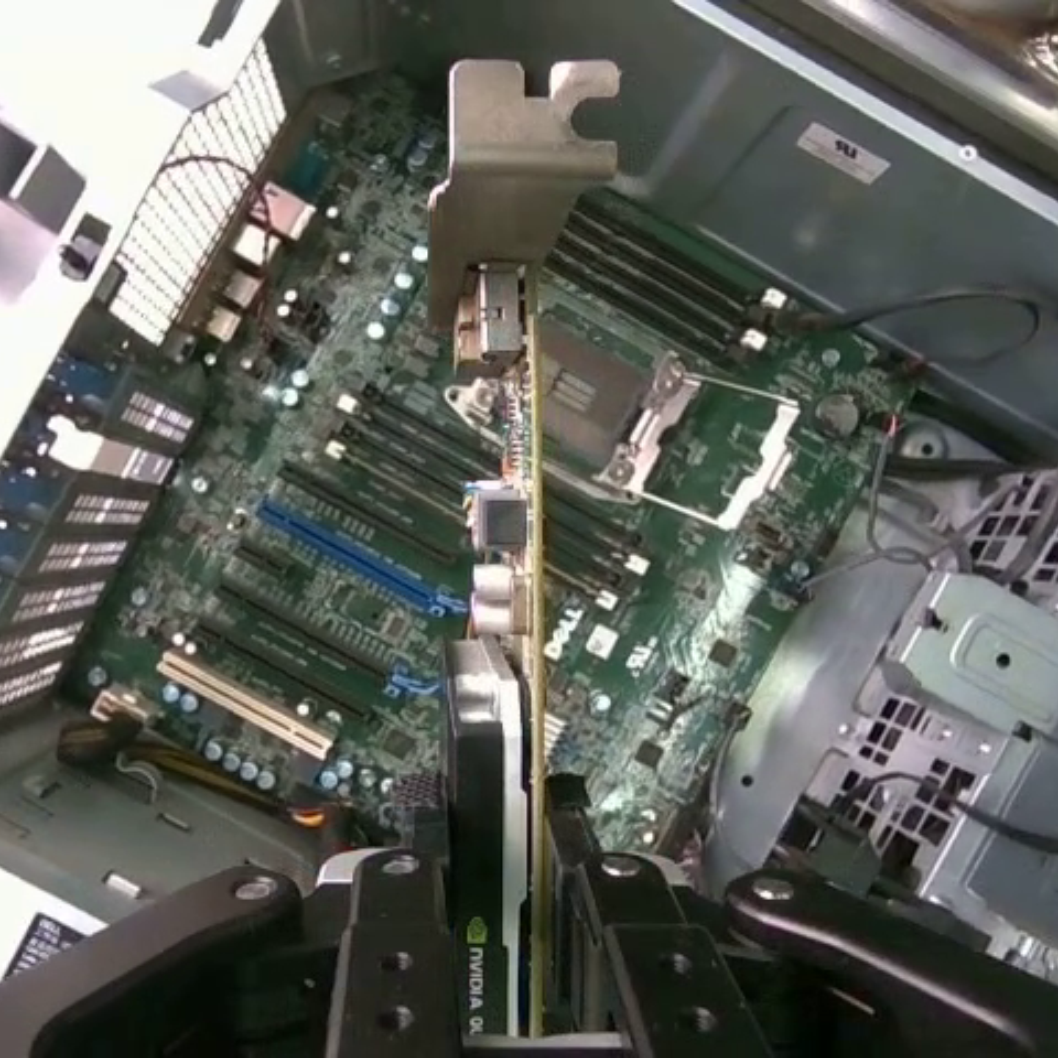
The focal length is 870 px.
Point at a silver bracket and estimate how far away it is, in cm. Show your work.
Location: (977, 649)
Opposite edges: (986, 723), (1033, 606)
Span in the image = sqrt((1033 - 986)^2 + (723 - 606)^2) = 126 px
Actual span: about 4.9 cm
Distance = focal length * actual span / span in the image = 870 * 4.9 / 126 = 33.8 cm
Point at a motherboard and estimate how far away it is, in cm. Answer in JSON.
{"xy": [292, 594], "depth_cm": 40.1}
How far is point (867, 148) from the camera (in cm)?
28.8
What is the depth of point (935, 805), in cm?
35.1
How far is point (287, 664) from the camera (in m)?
0.400
